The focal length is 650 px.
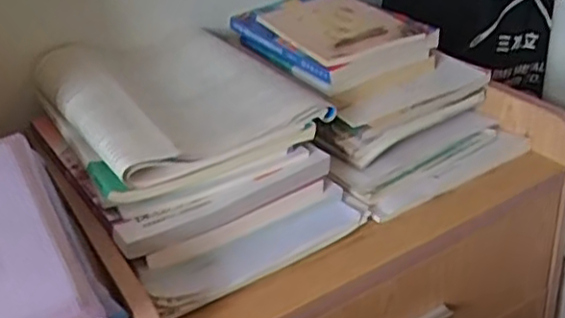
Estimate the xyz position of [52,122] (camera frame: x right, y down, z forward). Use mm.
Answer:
(-246, -39, 696)

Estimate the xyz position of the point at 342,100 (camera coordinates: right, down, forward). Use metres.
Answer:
(0.064, -0.062, 0.693)

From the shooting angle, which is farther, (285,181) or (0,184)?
(285,181)

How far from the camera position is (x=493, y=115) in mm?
717

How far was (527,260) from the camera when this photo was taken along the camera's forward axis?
2.330ft

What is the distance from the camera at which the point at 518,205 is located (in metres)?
0.639

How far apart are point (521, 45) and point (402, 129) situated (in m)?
0.249

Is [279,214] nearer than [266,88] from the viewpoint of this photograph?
Yes

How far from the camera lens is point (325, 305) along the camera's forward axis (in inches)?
22.86

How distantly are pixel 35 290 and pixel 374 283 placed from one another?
300 mm

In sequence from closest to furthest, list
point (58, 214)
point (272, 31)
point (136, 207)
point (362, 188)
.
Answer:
1. point (58, 214)
2. point (136, 207)
3. point (362, 188)
4. point (272, 31)

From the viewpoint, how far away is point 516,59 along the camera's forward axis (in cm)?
83.7

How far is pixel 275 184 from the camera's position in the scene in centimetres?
61.2

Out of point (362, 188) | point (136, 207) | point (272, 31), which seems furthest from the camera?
point (272, 31)

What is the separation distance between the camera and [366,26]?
0.698 meters

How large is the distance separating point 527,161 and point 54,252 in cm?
48.2

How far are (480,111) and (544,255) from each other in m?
0.175

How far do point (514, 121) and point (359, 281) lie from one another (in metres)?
0.252

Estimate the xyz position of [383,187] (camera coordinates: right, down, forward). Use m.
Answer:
(0.102, 0.029, 0.659)

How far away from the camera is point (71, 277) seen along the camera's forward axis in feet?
1.497

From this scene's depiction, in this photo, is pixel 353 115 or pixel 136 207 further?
pixel 353 115

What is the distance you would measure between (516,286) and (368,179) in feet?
0.720

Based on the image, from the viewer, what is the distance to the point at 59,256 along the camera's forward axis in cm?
46.4
